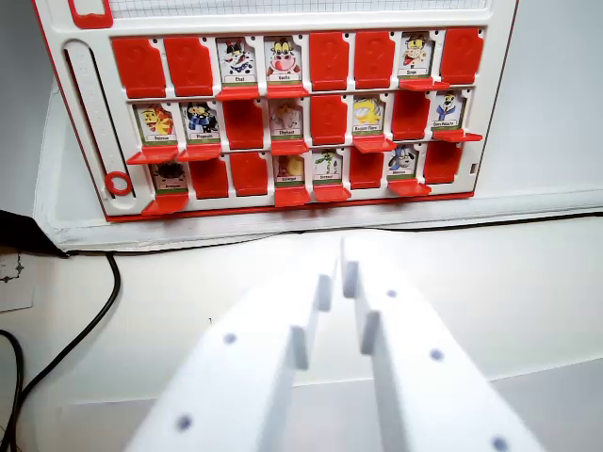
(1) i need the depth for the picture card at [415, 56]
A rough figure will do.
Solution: Approx. 0.24 m.
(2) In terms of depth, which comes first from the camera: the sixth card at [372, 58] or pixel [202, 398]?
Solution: Pixel [202, 398].
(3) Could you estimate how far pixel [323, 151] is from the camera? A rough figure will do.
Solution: Approx. 0.26 m.
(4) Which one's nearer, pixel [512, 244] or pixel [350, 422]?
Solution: Pixel [350, 422].
